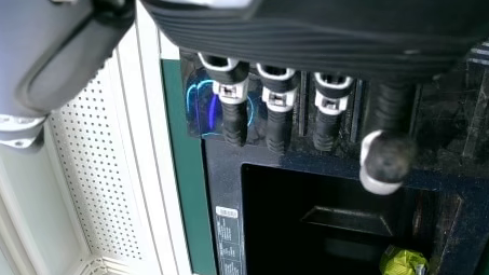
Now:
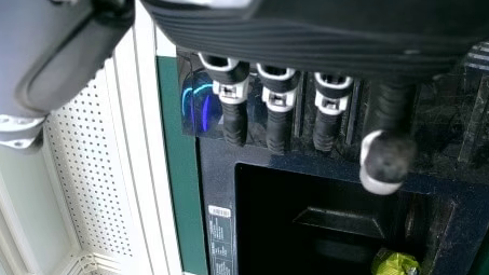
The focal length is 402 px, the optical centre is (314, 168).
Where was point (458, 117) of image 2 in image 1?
[461, 112]
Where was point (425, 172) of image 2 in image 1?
[430, 167]
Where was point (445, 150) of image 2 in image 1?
[449, 146]
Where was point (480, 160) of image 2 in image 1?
[485, 155]
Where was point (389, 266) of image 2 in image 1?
[396, 263]
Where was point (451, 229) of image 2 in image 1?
[458, 224]
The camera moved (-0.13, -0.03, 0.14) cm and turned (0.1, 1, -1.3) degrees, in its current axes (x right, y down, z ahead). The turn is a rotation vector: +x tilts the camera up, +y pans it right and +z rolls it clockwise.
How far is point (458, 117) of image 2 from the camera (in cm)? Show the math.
Same point in image 1: (461, 112)
Lens distortion: too large to triangulate
Depth ≈ 22.9 cm
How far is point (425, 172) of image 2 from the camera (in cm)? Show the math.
Same point in image 1: (430, 167)
Lens distortion: small
Without the rotation = (430, 167) rotated by (-0.1, -1, 1.3) degrees = (422, 170)
Parallax in x = 422 - 425 = -3 px, too small to triangulate
Depth ≈ 25.3 cm
